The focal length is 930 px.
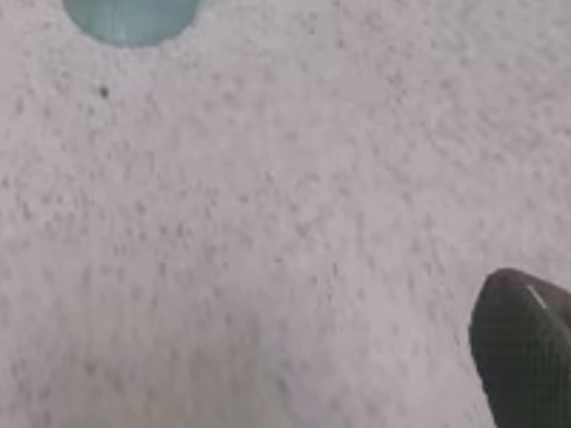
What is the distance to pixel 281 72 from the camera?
484mm

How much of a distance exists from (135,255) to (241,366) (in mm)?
69

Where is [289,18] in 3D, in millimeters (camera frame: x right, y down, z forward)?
(-1, -99, 504)

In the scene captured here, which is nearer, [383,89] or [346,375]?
[346,375]

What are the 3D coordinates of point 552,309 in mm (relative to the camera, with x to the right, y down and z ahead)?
(30, 12, 117)

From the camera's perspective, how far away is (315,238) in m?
0.437

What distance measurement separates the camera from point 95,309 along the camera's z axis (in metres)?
0.395

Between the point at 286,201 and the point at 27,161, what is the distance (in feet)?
0.400

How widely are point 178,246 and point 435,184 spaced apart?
127 mm

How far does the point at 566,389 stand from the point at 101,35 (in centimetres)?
39.4

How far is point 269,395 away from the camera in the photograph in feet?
1.287

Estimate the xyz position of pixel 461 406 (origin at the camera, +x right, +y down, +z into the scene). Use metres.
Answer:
(0.071, 0.082, 0.409)

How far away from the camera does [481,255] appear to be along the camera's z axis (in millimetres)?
452

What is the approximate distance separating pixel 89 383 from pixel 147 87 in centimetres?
15.9

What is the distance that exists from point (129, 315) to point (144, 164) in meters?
0.079

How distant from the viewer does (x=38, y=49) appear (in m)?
0.461

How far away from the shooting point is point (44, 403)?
36.7 cm

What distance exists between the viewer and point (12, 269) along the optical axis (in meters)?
0.395

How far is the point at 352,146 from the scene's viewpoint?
1.539 feet
